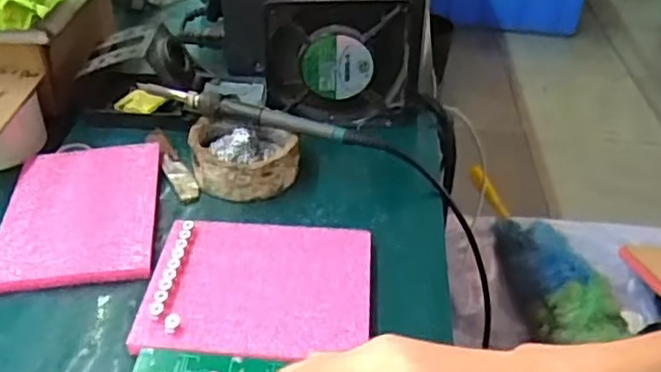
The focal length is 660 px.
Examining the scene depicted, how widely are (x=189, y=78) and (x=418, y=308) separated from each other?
0.941 feet

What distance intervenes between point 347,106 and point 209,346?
0.27 metres

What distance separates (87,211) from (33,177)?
2.79 inches

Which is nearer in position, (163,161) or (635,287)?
(163,161)

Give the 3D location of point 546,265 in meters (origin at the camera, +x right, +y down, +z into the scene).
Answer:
(0.281, 0.103, 0.895)

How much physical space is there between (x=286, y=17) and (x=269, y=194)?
5.67 inches

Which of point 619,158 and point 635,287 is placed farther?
point 619,158

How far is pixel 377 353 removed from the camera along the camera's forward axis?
0.29 m

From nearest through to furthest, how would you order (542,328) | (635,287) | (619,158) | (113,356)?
(113,356), (542,328), (635,287), (619,158)

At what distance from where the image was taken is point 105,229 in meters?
0.46

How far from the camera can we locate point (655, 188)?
1878 millimetres

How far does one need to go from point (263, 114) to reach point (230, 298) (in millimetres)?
165

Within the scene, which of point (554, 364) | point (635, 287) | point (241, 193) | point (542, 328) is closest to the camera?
point (554, 364)

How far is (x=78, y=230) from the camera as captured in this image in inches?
17.99

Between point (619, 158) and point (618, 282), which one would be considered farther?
point (619, 158)

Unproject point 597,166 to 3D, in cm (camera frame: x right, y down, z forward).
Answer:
(72.7, -5.8, 186.0)

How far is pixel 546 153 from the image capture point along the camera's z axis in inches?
71.97

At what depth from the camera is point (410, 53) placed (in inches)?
21.84

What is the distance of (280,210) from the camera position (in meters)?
0.50

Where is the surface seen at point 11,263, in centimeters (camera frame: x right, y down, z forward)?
(-21.4, 5.2, 43.2)

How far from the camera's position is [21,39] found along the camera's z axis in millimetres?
524

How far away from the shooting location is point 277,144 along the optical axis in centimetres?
56.0

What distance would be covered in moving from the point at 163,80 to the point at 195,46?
0.303 feet
